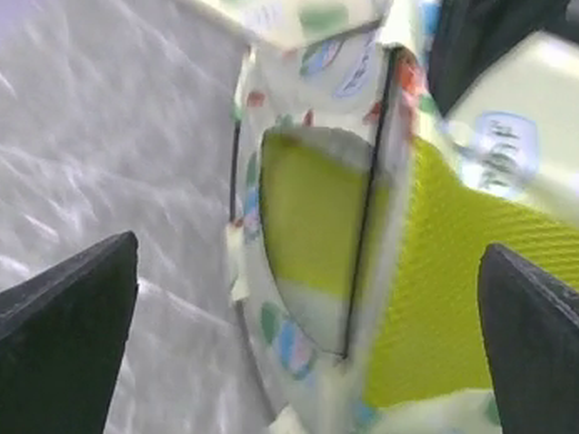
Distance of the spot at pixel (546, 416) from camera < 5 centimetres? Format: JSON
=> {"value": false}
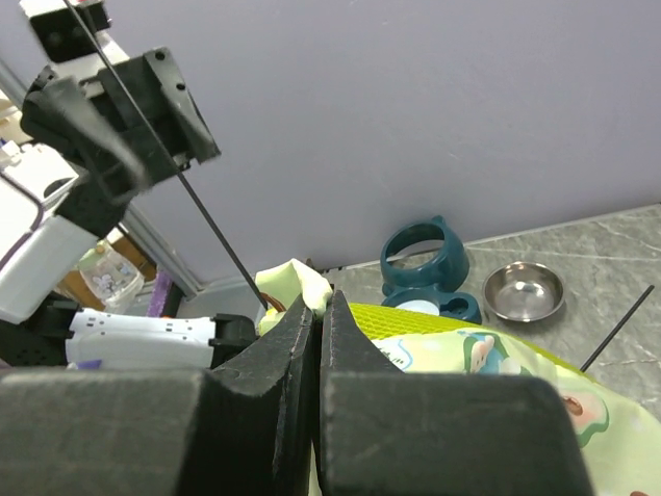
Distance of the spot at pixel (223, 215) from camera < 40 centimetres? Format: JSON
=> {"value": false}
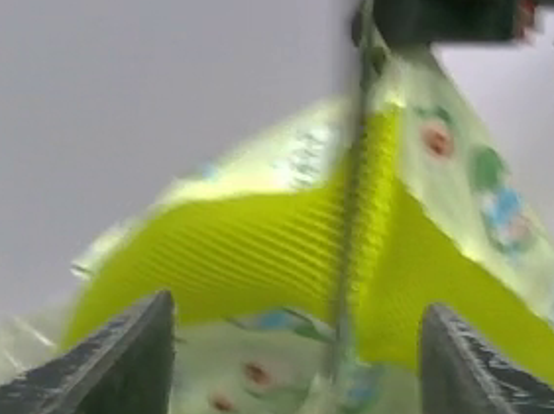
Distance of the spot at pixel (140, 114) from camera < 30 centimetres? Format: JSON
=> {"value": false}
